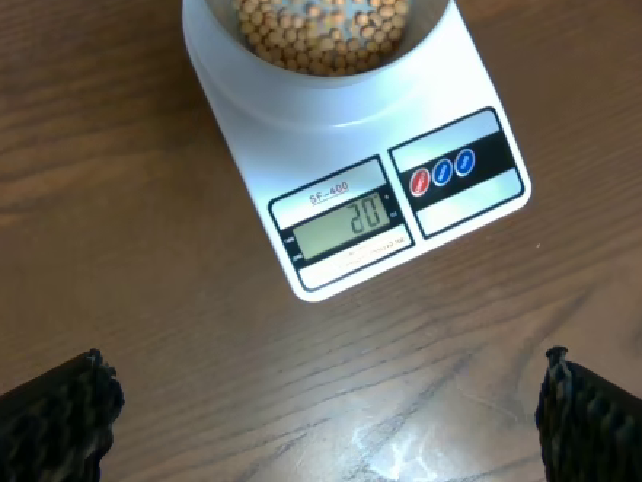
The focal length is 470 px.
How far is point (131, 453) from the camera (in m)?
0.26
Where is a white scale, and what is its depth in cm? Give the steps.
Position in the image: (379, 160)
Endpoints: (229, 144), (470, 38)
Span in the image = sqrt((470 - 229)^2 + (144 - 38)^2) = 263 px
Actual span ≈ 15.1 cm
Depth = focal length * actual span / span in the image = 470 * 15.1 / 263 = 27.0 cm
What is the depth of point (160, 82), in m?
0.28
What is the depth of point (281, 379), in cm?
27.2
